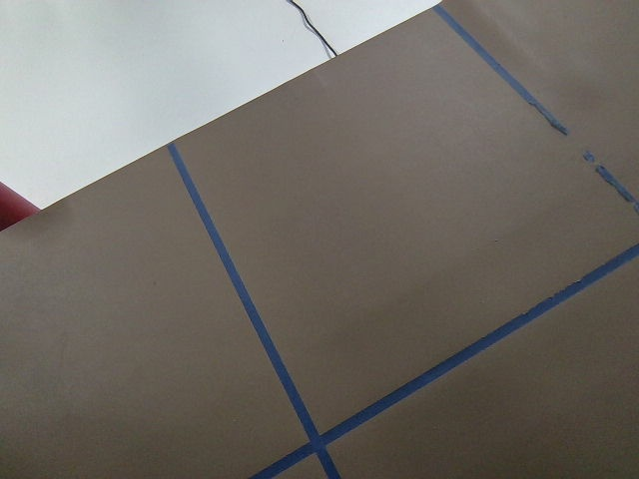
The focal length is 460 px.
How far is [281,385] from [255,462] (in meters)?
0.072

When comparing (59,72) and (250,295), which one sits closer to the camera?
(250,295)

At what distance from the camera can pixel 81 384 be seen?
1.580ft

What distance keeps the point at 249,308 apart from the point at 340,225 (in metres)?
0.136

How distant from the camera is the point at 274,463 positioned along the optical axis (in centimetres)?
42.8

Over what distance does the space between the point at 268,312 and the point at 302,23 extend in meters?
0.543

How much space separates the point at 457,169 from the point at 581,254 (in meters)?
0.155

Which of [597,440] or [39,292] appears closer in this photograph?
[597,440]

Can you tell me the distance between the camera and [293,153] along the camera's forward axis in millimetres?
564

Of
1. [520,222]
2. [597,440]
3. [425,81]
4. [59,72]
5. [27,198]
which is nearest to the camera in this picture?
[597,440]

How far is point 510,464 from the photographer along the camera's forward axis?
1.323 ft

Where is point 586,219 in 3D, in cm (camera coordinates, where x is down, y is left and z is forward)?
(-2.4, -27.7, 48.2)

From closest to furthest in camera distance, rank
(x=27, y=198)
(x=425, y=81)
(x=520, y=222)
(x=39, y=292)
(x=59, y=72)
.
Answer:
(x=520, y=222)
(x=39, y=292)
(x=425, y=81)
(x=27, y=198)
(x=59, y=72)

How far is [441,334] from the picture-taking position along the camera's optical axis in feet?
1.494

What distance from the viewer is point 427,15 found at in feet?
2.049

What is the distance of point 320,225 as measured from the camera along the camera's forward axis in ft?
1.708

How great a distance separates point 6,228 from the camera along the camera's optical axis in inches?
23.85

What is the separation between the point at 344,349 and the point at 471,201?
21.2cm

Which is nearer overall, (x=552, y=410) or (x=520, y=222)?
(x=552, y=410)

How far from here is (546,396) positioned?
421mm

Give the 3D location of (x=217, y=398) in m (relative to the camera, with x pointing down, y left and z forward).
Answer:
(0.154, 0.101, 0.458)

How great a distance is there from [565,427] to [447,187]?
0.858 feet

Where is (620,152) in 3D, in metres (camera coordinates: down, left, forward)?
(-0.099, -0.329, 0.507)
